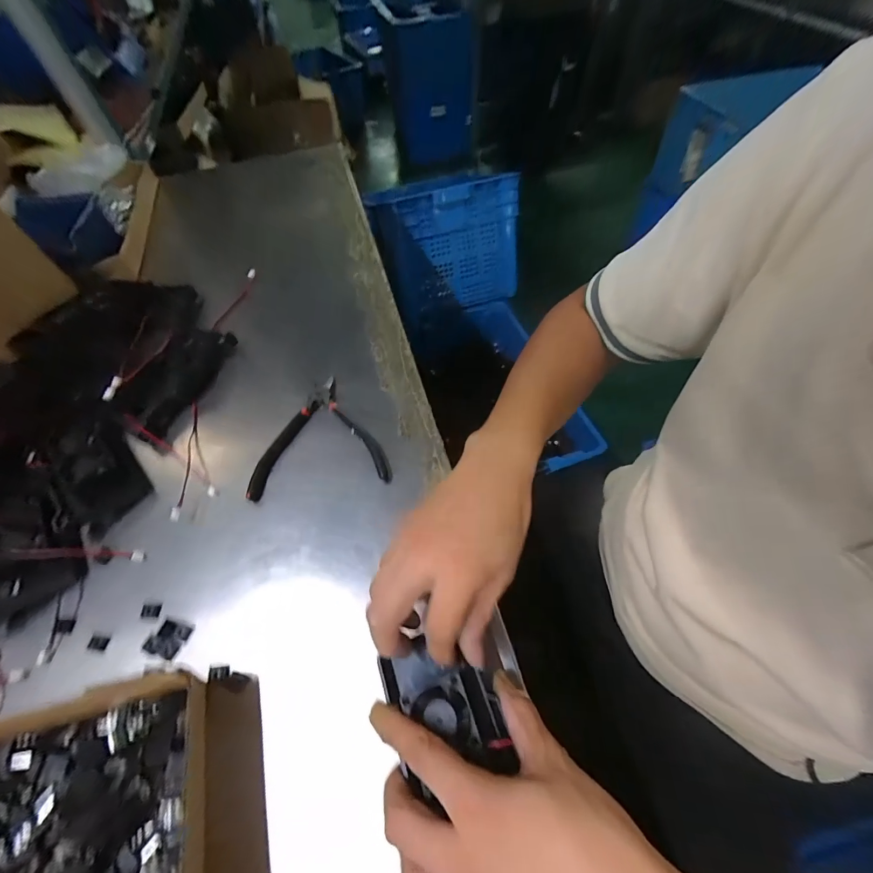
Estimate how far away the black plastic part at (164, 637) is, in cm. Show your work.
Edge pixels: (182, 621), (153, 657)
True size parallel to the image plane ≈ 3.6 cm
Size in pixels = √((182 − 153)² + (657 − 621)²) = 46 px
Focal length ≈ 390 px
Distance = focal length × true size / size in pixels = 390 × 3.6 / 46 = 30.5 cm
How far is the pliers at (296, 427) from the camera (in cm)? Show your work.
Edge pixels: (250, 476), (392, 476)
True size parallel to the image plane ≈ 13.9 cm
Size in pixels = 392 − 250 = 142 px
Distance = focal length × true size / size in pixels = 390 × 13.9 / 142 = 38.2 cm
